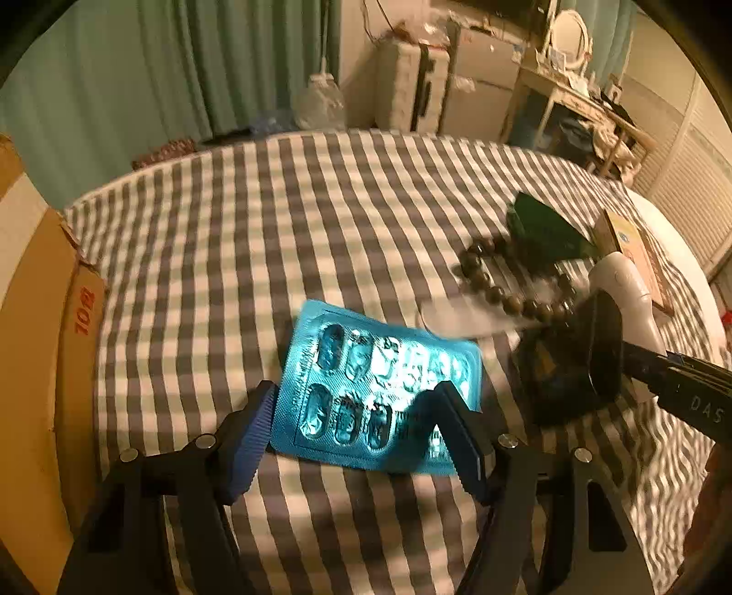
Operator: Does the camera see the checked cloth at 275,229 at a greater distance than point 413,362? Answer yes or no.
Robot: yes
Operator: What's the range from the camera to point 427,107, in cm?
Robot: 108.3
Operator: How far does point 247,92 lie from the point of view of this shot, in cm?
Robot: 120.1
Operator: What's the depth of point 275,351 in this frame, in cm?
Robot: 13.3
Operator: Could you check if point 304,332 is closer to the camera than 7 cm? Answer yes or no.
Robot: no
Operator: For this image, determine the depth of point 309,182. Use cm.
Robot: 18.5
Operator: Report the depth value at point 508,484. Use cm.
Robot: 5.5
